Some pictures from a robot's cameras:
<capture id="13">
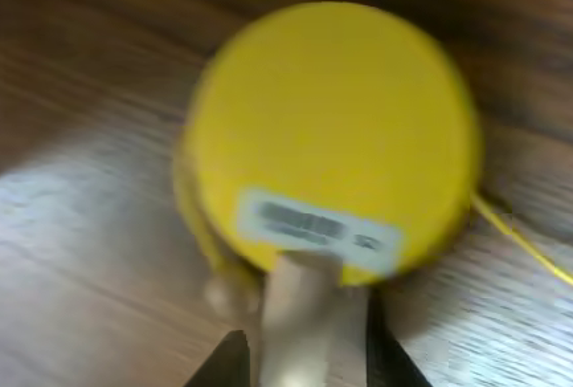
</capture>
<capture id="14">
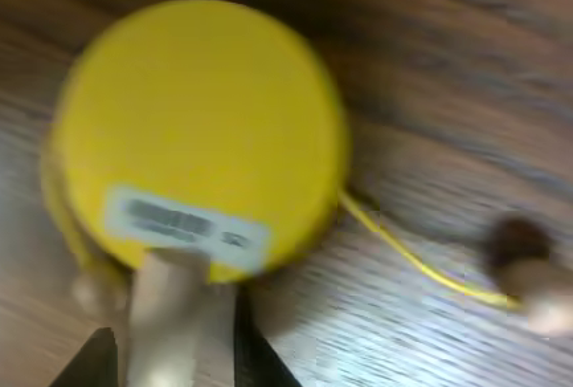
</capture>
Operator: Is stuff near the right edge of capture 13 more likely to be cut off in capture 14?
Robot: No
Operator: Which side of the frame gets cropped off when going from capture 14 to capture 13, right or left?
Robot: Right
